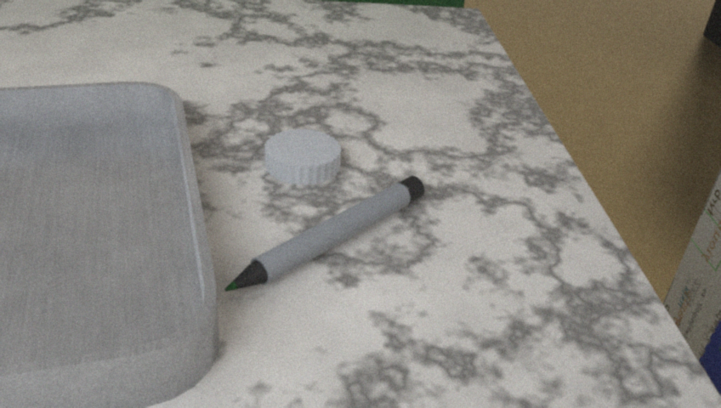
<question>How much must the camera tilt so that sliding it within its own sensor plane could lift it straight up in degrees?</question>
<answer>34°</answer>
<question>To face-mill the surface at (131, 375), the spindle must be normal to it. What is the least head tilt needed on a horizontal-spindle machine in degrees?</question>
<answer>0°</answer>
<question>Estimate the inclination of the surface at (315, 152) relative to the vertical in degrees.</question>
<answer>90°</answer>
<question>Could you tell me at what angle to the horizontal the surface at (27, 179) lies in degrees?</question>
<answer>0°</answer>
